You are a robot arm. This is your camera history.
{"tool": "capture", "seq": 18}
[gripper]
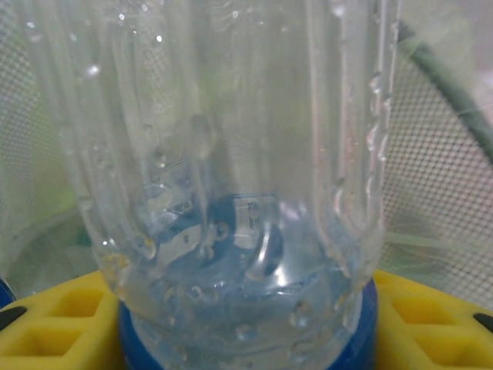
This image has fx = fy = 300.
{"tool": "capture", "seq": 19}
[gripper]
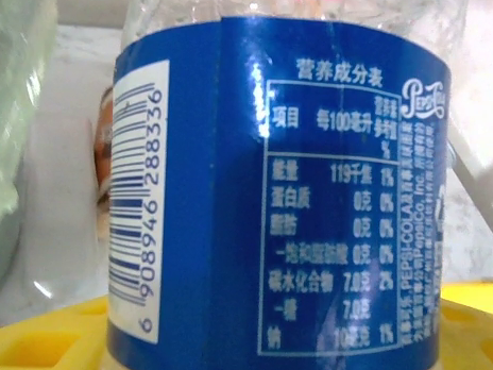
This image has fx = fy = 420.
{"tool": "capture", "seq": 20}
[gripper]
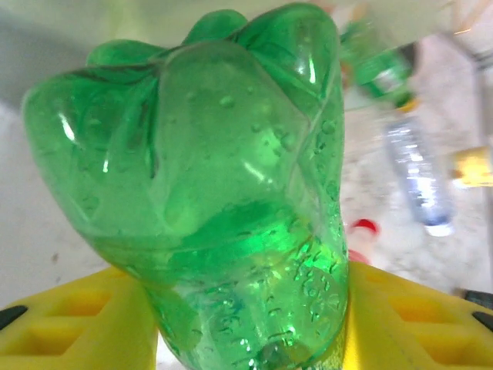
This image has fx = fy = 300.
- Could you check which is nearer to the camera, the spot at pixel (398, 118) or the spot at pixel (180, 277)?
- The spot at pixel (180, 277)
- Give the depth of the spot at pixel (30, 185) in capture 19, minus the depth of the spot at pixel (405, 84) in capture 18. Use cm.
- 21.7 cm
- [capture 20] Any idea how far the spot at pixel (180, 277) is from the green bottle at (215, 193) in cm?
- 2.1 cm
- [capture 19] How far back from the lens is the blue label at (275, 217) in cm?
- 5.4 cm
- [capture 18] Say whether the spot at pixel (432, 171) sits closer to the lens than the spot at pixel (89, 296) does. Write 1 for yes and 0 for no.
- 0
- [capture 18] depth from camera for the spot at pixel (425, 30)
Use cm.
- 14.2 cm
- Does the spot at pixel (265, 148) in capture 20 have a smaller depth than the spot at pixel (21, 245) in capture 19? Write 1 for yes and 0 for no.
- 1
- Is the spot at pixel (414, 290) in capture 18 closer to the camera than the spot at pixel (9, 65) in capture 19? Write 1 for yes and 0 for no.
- 1
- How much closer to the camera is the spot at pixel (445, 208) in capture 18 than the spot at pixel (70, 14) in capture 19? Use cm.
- 42.0 cm
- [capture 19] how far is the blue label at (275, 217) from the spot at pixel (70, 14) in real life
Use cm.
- 61.7 cm
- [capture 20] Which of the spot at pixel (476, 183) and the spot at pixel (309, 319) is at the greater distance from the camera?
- The spot at pixel (476, 183)
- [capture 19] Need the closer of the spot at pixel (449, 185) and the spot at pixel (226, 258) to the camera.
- The spot at pixel (226, 258)
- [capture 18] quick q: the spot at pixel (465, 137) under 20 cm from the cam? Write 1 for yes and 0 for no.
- 1
